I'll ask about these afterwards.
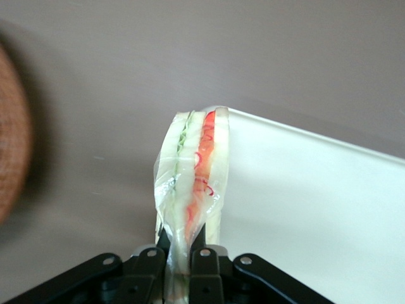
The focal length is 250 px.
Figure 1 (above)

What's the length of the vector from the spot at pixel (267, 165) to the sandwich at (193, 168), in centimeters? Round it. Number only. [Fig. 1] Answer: 17
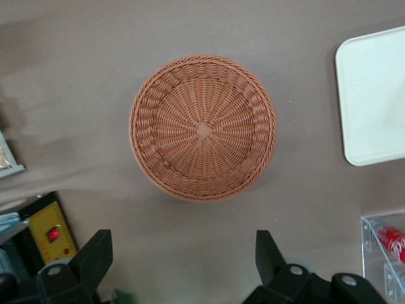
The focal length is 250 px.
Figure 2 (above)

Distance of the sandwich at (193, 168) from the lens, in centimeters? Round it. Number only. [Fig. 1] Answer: 15
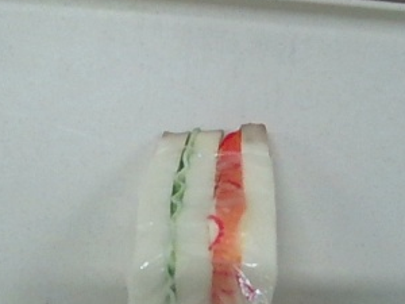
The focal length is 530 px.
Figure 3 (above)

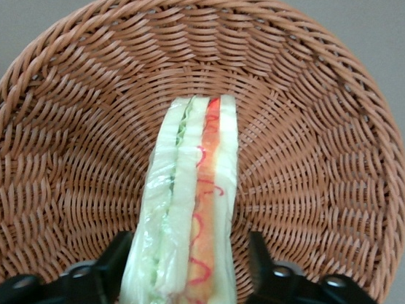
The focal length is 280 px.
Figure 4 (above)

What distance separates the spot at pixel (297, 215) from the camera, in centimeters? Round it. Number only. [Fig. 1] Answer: 30
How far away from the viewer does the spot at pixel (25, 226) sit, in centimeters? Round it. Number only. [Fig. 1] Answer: 29
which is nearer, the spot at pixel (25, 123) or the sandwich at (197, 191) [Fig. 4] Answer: sandwich at (197, 191)
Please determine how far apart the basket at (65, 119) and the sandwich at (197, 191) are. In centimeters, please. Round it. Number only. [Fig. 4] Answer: 13
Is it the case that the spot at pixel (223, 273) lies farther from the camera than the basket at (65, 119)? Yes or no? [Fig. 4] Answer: no
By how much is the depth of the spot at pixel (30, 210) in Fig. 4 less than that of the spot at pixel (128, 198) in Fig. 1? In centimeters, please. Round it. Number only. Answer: 8
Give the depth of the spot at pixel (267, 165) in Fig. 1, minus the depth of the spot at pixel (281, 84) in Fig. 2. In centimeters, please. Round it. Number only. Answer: -22
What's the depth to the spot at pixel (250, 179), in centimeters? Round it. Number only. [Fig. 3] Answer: 18
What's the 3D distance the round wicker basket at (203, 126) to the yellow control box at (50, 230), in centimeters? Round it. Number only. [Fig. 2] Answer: 40
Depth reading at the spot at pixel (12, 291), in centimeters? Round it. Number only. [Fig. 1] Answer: 30
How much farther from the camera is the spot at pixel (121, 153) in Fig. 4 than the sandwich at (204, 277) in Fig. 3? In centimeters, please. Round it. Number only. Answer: 7
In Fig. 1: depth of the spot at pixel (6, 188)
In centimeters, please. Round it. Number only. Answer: 23
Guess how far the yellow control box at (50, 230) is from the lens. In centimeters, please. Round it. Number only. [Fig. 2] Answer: 53
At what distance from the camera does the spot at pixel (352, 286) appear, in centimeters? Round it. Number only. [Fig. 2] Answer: 9
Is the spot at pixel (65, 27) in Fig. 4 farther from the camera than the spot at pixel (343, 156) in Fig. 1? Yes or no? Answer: no
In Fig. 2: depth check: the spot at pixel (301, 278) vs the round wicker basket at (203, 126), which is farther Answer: round wicker basket at (203, 126)
